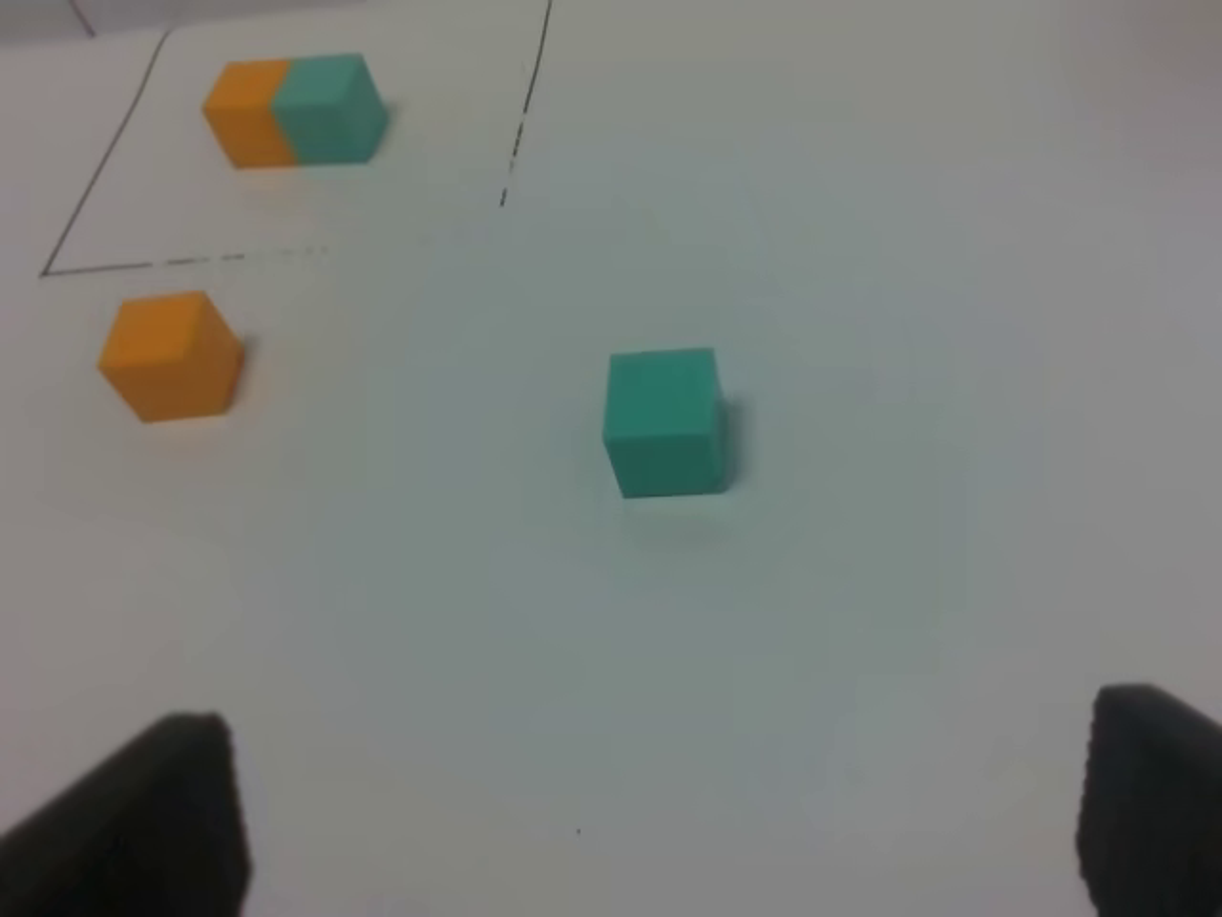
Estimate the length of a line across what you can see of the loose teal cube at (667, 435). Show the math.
True size ~ 5.4 cm
Edge pixels: (662, 350), (671, 495)
Apparent size = sqrt((671 - 662)**2 + (495 - 350)**2) = 145 px
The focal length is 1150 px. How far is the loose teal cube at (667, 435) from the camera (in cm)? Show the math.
Depth = focal length * true size / apparent size = 1150 * 5.4 / 145 = 42.8 cm
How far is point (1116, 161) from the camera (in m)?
0.51
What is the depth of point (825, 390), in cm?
45.2
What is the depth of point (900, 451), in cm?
42.7
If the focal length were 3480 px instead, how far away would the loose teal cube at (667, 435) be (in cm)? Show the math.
Depth = focal length * true size / apparent size = 3480 * 5.4 / 145 = 129.6 cm
